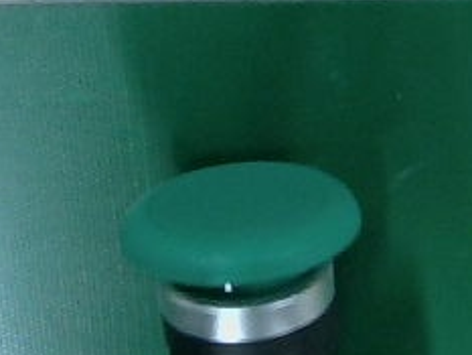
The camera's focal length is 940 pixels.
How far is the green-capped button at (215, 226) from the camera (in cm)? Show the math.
Physical size ≈ 3.9 cm
Opposite edges: (124, 226), (359, 226)
Size in the image = 359 − 124 = 235 px
Distance from the camera = focal length × physical size ÷ size in the image = 940 × 3.9 ÷ 235 = 15.6 cm
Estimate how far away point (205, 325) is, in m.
0.149
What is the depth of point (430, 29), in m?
0.161
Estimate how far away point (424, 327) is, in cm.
17.7
